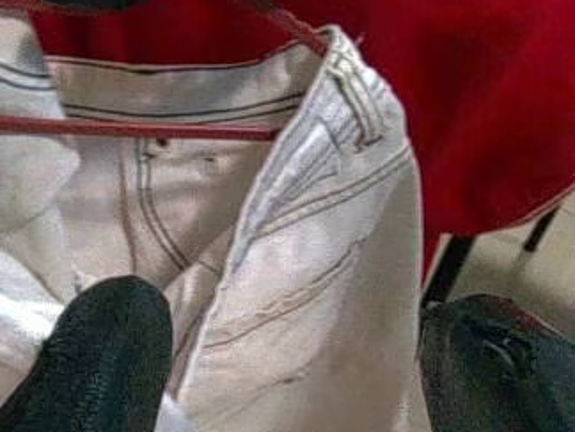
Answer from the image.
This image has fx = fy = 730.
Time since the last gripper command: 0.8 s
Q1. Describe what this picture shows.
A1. A pair of white jeans with dark stitching hangs on a red hanger in front of red fabric, with two dark gripper fingers at the bottom of the view.

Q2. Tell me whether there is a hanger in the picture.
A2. Yes, there is a hanger.

Q3. What is the distance between the camera and the surface at x=448, y=11?
A3. About 415 millimeters.

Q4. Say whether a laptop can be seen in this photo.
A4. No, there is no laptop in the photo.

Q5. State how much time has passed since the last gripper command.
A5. It has been 0.8 s since the last gripper command.

